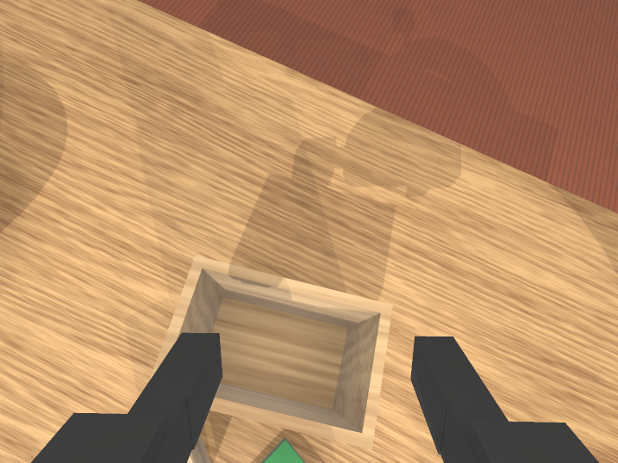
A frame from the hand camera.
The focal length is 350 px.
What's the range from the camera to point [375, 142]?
Somewhere near 0.327 m.
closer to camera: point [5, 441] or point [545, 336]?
Point [5, 441].
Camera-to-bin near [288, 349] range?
Depth: 0.254 m.
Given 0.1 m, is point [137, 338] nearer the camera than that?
No.
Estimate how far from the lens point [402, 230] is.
Point [402, 230] sits about 0.299 m away.
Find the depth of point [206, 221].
The depth is 0.285 m.
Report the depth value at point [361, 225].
0.297 m, roughly.
